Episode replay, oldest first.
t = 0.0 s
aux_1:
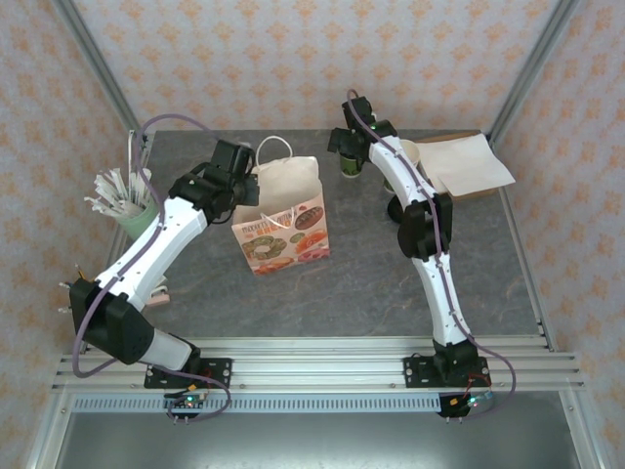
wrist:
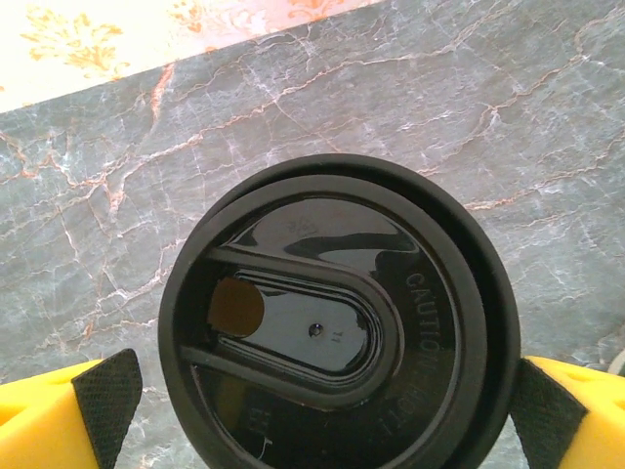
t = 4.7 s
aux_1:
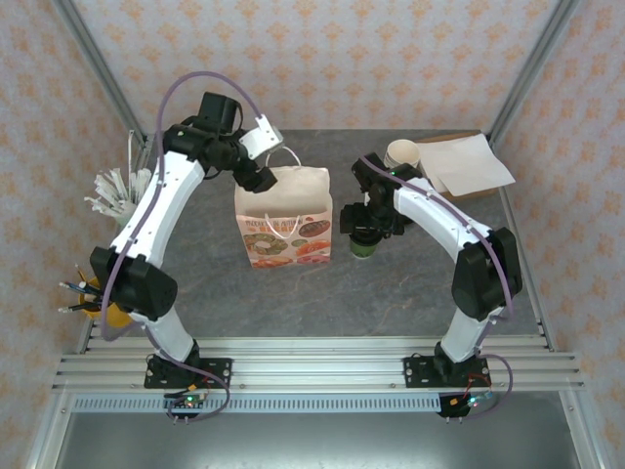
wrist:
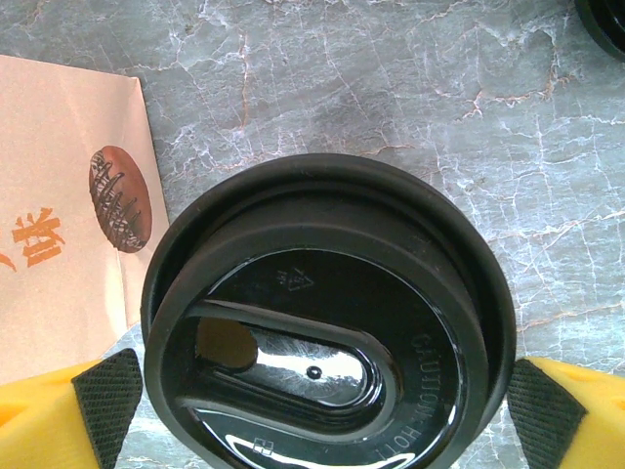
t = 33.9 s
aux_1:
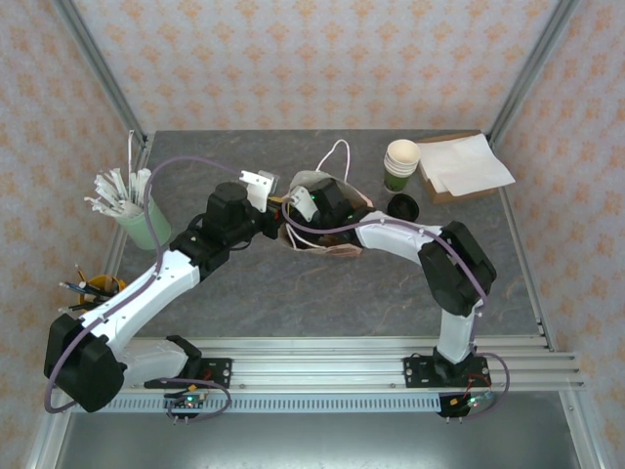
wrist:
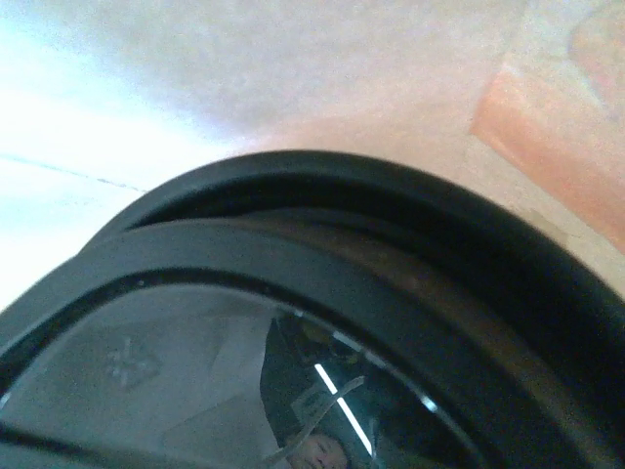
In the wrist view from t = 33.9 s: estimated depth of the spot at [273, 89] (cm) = 22.1
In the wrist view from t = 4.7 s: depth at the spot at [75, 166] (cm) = 13.8
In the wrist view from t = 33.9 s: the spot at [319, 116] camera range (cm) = 21.8
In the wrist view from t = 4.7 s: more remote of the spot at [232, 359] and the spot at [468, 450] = spot at [468, 450]
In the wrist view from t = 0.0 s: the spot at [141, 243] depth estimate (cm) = 23.2
